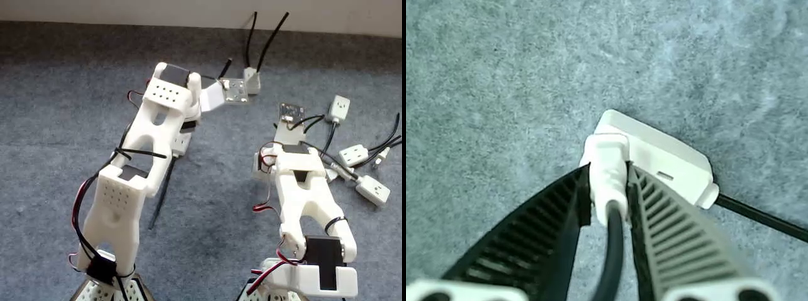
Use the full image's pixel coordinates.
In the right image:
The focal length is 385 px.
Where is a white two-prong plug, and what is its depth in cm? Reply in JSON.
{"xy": [607, 161], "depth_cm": 12.7}
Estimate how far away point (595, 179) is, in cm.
12.2
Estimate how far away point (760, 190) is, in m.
0.165
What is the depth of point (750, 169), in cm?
16.2
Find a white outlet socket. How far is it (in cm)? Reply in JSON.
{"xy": [664, 161], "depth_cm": 14.5}
